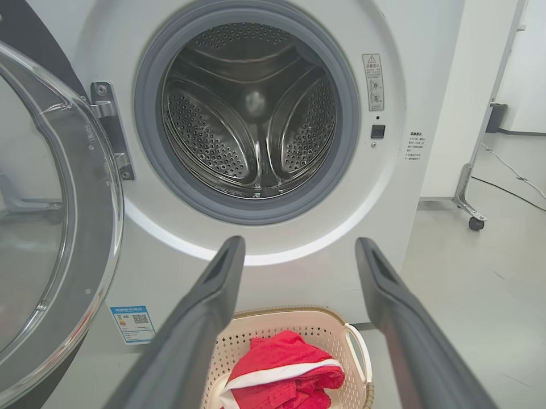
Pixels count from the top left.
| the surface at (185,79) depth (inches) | 17 |
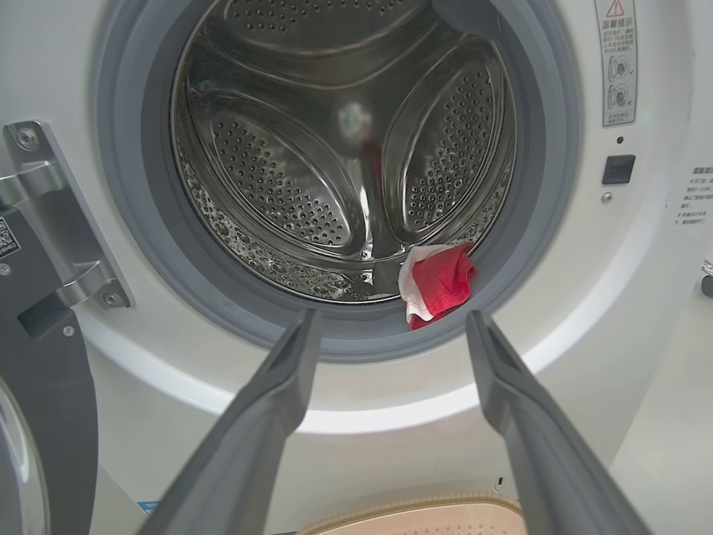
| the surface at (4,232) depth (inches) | 8 |
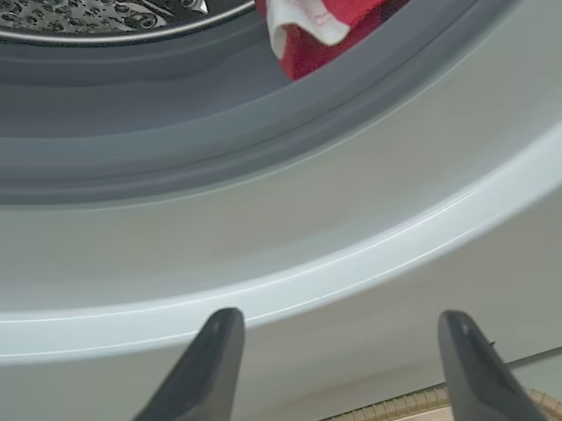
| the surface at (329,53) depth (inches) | 7 |
